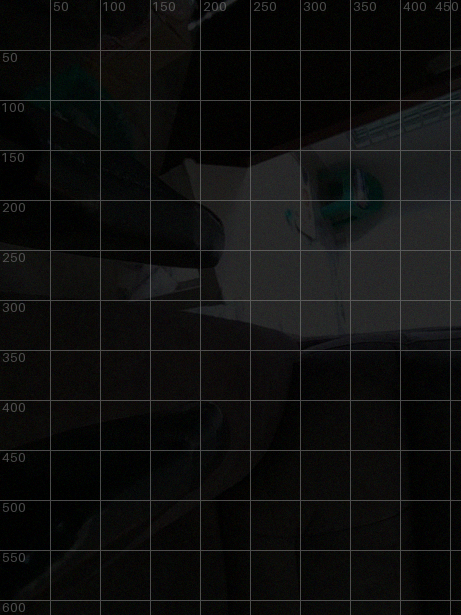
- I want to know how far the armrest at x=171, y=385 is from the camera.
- That's 15.5 inches.
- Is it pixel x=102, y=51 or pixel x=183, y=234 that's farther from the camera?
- That would be pixel x=102, y=51.
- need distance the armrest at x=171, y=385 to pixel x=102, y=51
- Close to 29.5 inches.
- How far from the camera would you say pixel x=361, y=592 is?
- About 24.4 inches.
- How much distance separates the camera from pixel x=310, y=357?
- Close to 27.5 inches.
